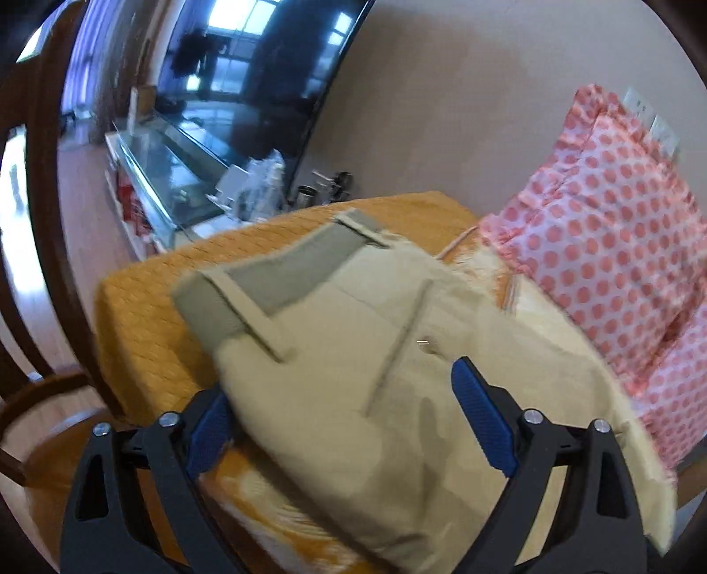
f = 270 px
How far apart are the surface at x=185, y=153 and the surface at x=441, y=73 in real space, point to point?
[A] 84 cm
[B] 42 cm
[A]

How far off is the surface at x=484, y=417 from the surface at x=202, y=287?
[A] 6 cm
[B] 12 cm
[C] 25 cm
[B]

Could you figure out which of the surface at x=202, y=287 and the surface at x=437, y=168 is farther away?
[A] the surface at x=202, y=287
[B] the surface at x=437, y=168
[B]

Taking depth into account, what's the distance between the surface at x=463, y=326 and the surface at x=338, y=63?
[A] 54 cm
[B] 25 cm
[A]

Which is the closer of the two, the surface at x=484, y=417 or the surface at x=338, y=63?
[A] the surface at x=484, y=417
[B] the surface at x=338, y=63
[A]

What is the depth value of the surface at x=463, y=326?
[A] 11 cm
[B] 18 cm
[B]

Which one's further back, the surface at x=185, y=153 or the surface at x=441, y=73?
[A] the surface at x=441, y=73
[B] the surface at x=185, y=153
[B]

